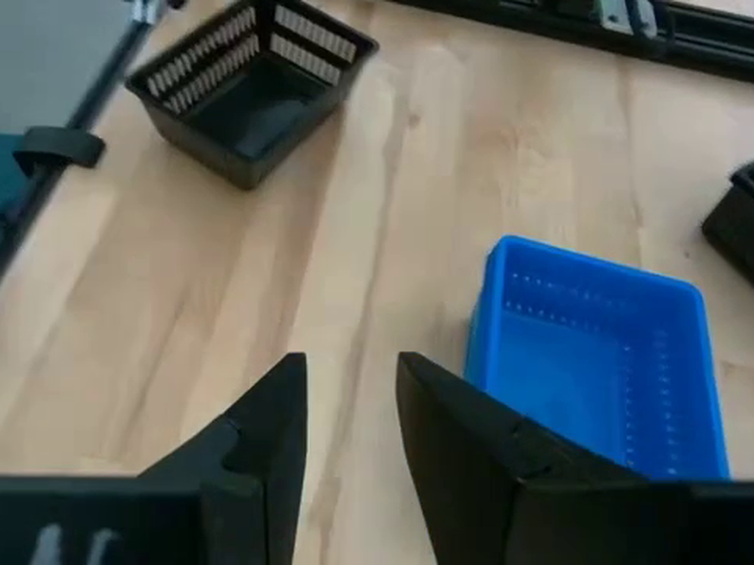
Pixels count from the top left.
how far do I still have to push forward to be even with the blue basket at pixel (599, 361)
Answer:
0.183 m.
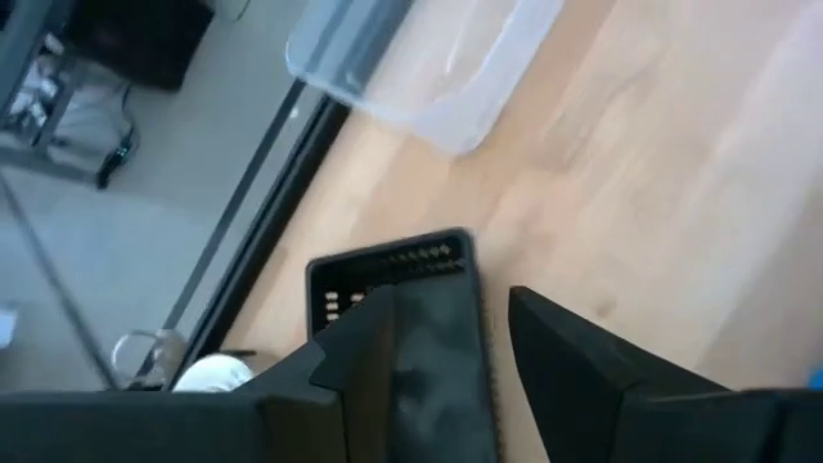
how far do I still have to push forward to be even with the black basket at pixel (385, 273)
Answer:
0.159 m.
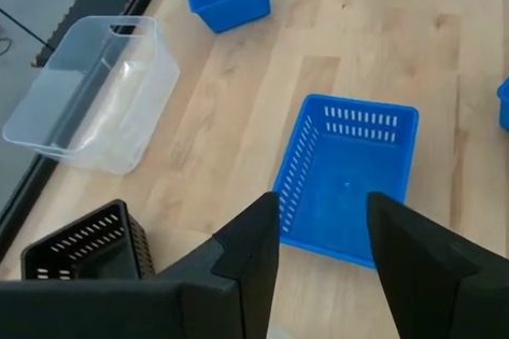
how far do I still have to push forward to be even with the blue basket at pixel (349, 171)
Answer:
0.241 m.
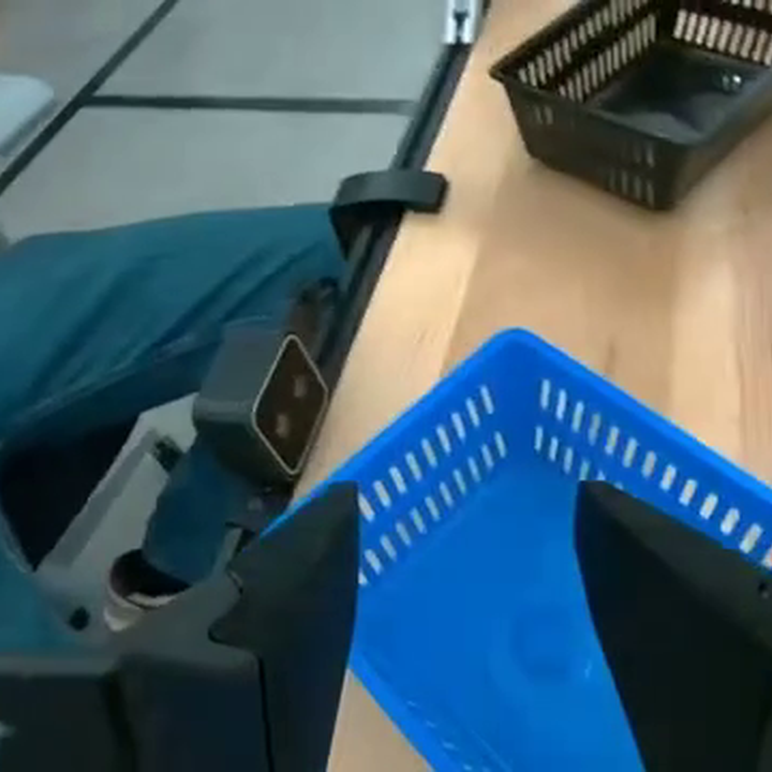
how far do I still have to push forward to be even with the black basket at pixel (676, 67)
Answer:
0.345 m.
